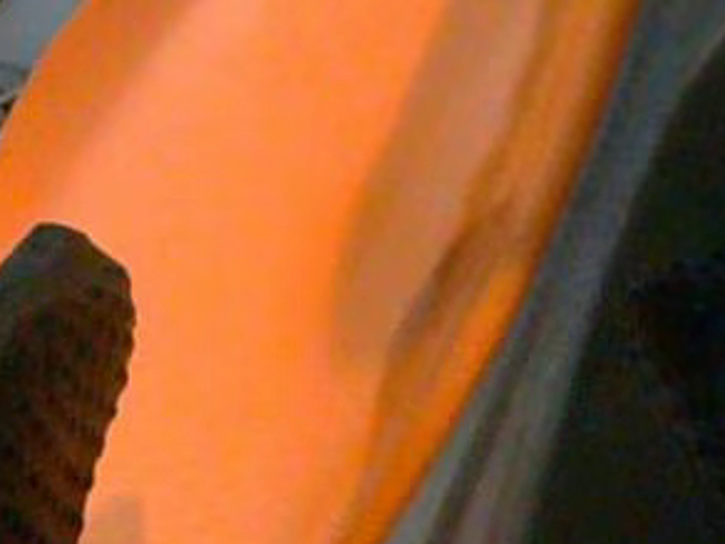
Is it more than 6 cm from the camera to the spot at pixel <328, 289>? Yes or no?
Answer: Yes
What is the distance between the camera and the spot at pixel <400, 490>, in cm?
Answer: In this image, the depth of the spot at pixel <400, 490> is roughly 9.0 cm.
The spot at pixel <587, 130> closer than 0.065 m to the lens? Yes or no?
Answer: No
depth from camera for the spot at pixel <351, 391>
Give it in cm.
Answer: From the lens, the spot at pixel <351, 391> is about 11.5 cm away.
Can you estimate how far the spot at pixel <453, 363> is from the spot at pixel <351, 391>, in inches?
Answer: The Euclidean distance from the spot at pixel <351, 391> to the spot at pixel <453, 363> measures 1.1 in.
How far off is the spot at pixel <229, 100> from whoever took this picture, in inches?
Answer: The camera is separated from the spot at pixel <229, 100> by 8.2 in.
